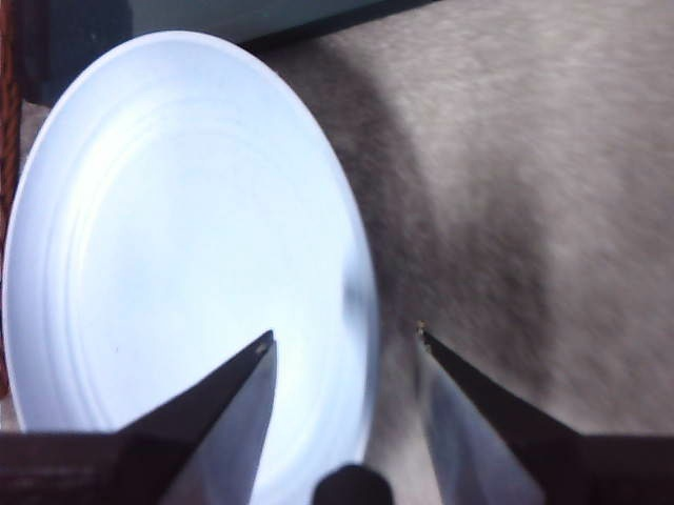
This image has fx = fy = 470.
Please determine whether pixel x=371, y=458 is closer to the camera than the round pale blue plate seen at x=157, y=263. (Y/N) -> Y
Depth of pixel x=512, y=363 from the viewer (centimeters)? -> 13.0
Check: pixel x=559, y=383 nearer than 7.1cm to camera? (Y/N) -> N
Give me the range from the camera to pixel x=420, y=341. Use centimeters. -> 12.3
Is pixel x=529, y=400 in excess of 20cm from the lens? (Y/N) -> N
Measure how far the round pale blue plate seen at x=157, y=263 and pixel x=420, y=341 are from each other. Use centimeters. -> 12.5
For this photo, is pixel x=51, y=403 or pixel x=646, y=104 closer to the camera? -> pixel x=646, y=104
